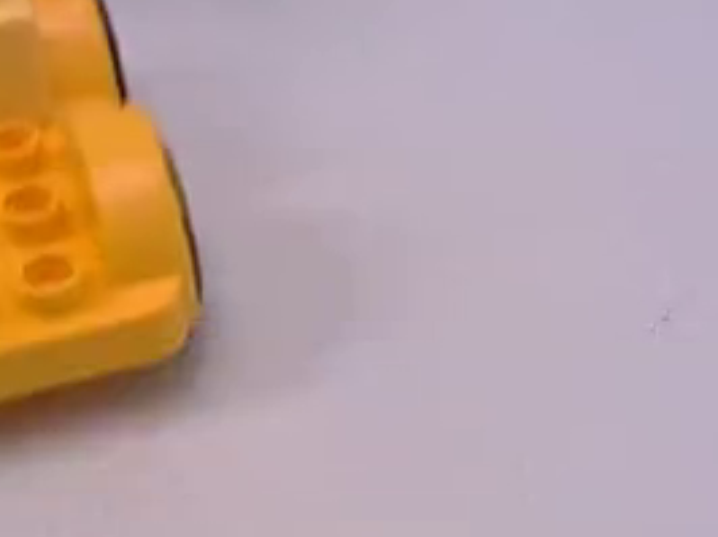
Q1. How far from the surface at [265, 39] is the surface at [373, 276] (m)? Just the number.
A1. 0.079

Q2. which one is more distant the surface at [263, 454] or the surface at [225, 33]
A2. surface at [225, 33]

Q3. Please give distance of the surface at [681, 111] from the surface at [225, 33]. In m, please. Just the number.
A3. 0.095

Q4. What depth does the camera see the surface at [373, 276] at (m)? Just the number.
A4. 0.180

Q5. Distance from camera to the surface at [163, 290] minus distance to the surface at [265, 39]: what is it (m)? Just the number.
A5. -0.091

